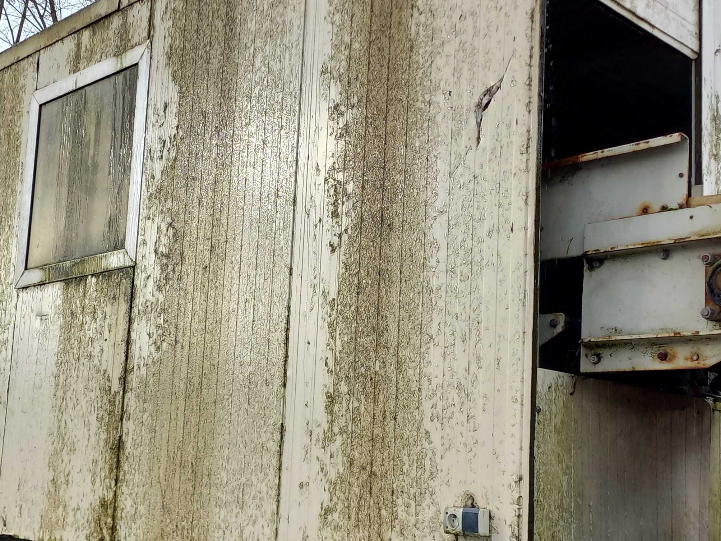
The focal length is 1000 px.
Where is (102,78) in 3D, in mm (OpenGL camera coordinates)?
(-1281, 954, -4930)

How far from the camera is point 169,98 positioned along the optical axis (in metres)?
4.48

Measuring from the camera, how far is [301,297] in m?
3.61

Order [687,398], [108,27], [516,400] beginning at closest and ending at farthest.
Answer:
[516,400] → [687,398] → [108,27]

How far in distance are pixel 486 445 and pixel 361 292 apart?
742mm

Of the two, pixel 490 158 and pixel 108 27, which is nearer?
pixel 490 158

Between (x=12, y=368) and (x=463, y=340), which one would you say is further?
(x=12, y=368)

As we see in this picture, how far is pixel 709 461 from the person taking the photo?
3.82 m

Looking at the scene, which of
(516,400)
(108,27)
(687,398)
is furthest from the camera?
(108,27)

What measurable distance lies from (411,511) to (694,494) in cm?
121

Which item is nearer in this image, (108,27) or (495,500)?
(495,500)

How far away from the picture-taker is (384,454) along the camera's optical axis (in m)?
3.22

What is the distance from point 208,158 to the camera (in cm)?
415

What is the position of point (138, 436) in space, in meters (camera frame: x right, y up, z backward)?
(-0.96, -0.71, -4.21)

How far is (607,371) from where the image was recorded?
10.1 feet

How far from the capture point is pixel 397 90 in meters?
3.46

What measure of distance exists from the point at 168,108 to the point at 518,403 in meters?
2.34

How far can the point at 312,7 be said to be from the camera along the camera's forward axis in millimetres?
3849

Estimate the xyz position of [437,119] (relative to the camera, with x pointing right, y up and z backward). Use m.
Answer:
(0.25, 0.49, -3.29)

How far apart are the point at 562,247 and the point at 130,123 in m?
2.30

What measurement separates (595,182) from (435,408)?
2.97ft

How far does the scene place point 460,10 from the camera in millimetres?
3299

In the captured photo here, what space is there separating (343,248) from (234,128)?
0.86m
